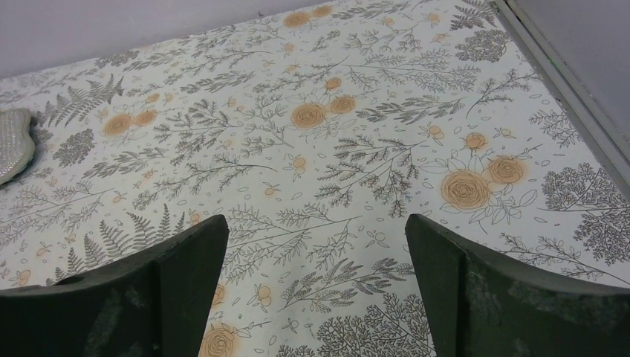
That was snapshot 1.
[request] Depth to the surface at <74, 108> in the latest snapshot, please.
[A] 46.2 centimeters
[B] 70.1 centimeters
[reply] A
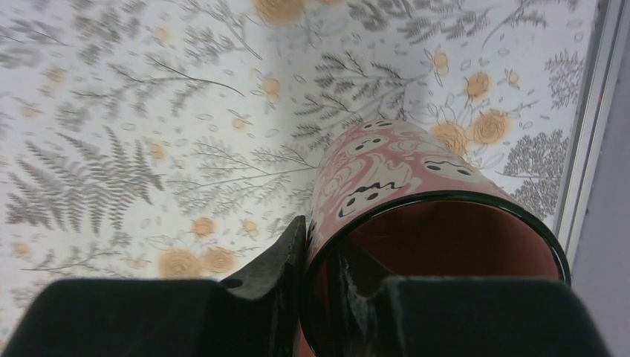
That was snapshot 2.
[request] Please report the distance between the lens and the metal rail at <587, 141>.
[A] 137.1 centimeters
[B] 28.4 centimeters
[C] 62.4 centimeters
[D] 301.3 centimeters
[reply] B
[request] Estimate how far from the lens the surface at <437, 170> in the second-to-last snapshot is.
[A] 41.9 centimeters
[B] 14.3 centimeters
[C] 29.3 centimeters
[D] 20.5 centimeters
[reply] C
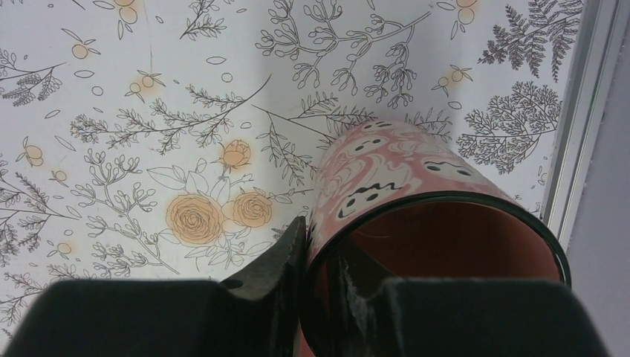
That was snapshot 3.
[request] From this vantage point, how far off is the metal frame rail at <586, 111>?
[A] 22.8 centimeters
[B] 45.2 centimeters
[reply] A
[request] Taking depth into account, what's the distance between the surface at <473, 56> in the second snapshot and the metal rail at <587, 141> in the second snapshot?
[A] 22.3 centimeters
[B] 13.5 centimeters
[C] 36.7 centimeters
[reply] B
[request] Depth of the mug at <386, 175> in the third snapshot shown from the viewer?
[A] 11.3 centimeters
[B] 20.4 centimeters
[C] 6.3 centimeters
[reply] A
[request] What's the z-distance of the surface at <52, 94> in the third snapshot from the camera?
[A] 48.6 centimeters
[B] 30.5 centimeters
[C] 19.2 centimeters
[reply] C
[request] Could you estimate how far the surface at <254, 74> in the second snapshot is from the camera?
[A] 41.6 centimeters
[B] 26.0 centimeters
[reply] B
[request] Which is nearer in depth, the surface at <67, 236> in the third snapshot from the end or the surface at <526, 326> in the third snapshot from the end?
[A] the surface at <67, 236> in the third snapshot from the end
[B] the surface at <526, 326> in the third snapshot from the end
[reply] B
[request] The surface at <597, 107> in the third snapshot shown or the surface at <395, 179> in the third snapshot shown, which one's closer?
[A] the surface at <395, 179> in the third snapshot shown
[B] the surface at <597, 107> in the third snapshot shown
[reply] A
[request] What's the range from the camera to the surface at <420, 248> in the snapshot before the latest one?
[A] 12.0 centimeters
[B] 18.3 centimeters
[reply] B
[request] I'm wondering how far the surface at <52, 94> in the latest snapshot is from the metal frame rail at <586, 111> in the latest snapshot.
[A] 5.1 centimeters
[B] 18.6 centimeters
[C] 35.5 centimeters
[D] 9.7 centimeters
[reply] C
